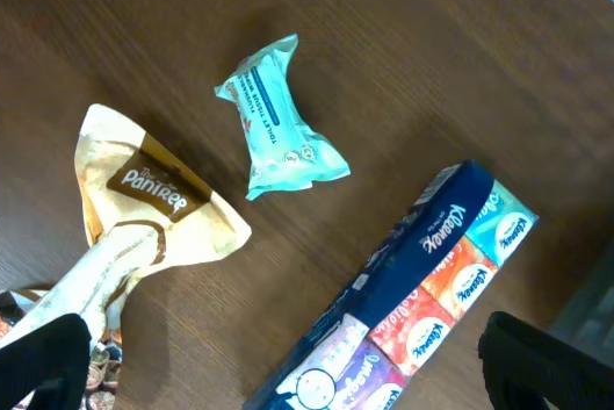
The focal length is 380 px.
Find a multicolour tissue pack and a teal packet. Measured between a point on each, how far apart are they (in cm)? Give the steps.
Multicolour tissue pack: at (375, 336), depth ≈ 26.7 cm
Teal packet: at (295, 158), depth ≈ 28.4 cm
Difference across the image ≈ 14.0 cm
Depth difference = 28.4 − 26.7 = 1.7 cm
Distance = √(difference across the image² + depth difference²) = √(14.0² + 1.7²) = 14.1 cm
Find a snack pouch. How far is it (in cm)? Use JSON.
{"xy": [161, 222], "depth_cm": 27.1}
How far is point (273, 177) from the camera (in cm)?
29.1
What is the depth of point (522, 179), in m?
0.36
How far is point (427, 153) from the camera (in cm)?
35.2
